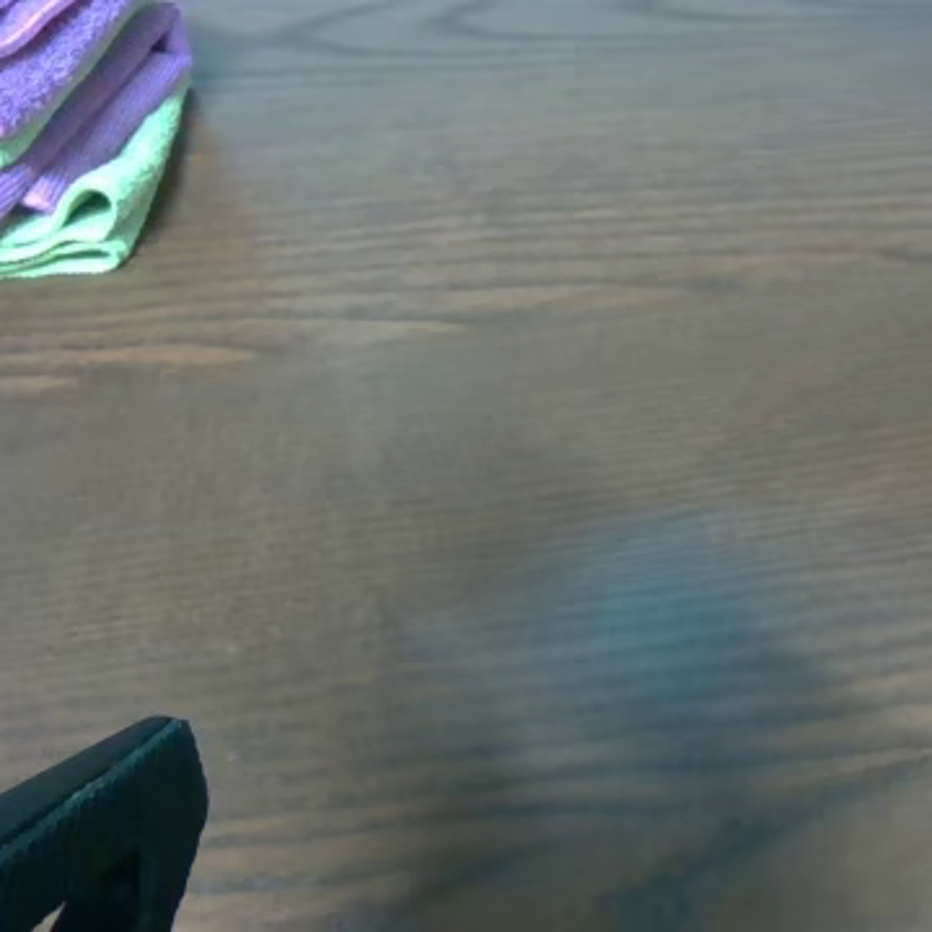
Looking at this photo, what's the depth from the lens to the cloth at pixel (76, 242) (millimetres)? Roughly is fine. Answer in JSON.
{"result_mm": 313}
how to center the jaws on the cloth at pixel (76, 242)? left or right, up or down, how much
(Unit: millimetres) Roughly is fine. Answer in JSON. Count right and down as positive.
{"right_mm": -190, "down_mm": -10}
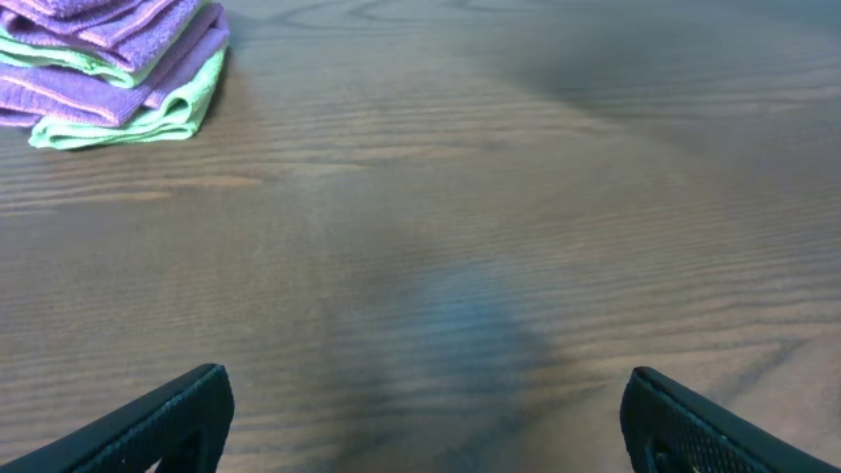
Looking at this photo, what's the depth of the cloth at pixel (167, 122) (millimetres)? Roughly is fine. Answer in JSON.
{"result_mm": 313}
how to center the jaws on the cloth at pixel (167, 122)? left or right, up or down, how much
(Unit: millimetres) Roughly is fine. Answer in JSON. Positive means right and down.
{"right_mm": -189, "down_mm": -10}
